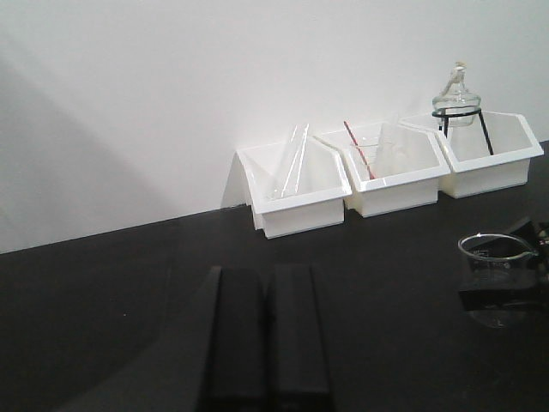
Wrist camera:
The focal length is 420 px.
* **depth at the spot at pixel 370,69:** 0.835 m
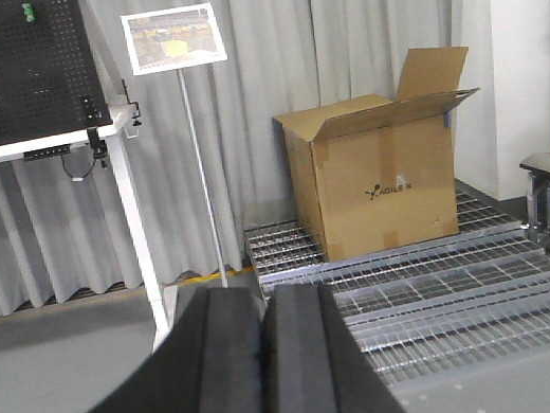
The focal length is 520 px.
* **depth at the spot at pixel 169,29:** 1.618 m
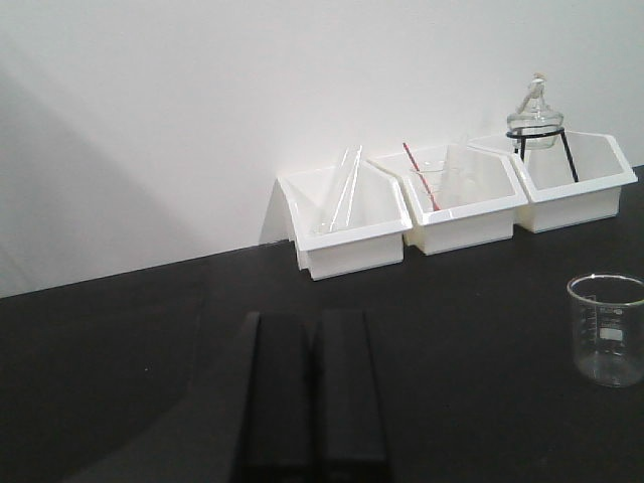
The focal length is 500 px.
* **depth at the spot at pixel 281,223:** 0.853 m
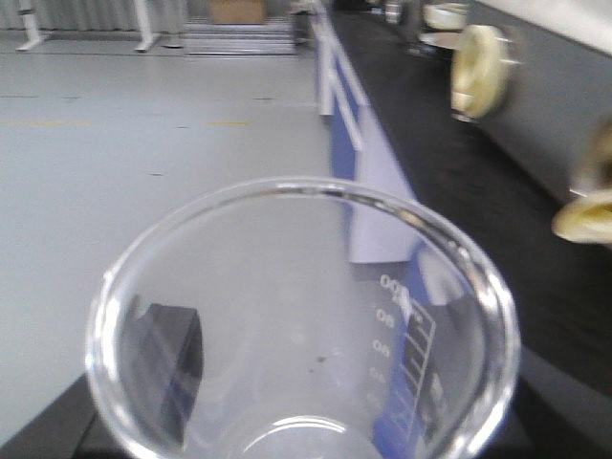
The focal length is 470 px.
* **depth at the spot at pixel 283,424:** 0.118 m
